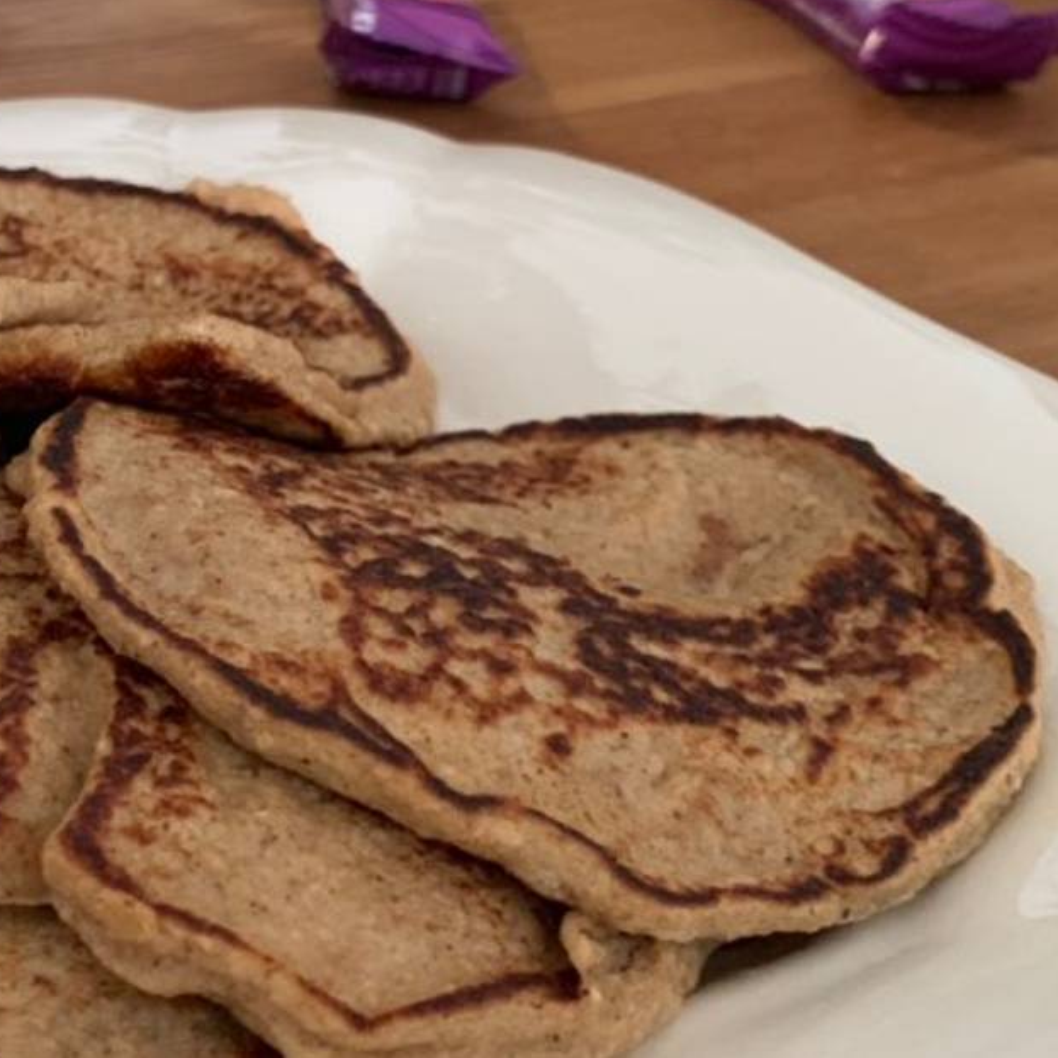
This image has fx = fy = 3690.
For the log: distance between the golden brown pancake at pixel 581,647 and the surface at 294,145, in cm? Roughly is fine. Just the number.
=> 14
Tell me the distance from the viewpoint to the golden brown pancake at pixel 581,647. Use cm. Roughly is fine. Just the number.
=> 40
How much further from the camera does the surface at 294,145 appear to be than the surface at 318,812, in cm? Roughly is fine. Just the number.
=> 15
